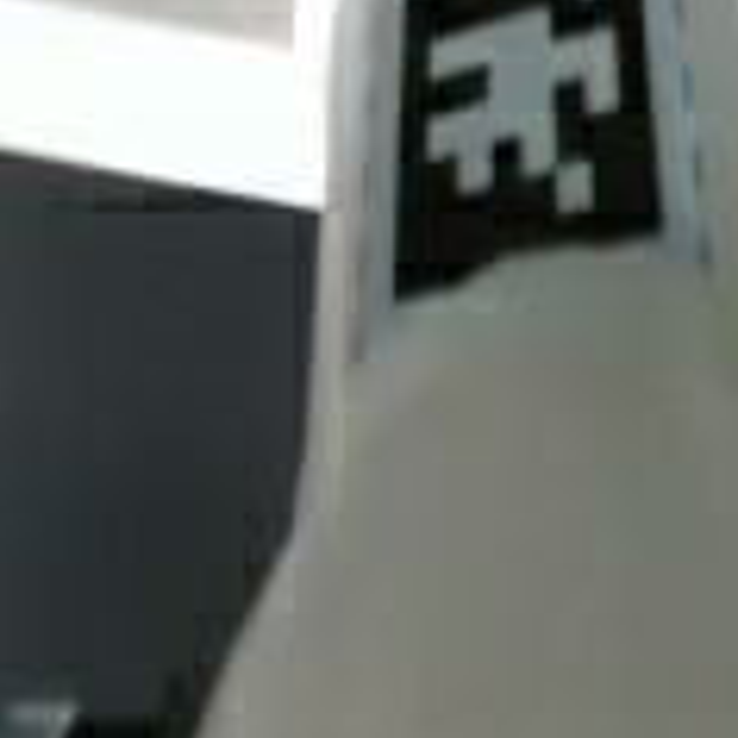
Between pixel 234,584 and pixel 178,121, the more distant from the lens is pixel 234,584.
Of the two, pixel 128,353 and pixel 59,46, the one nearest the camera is pixel 59,46.
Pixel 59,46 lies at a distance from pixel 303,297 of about 7.7 cm.
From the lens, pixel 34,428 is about 26.3 cm away.
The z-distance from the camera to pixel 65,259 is 23.8 cm.
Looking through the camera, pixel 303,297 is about 24.1 cm away.
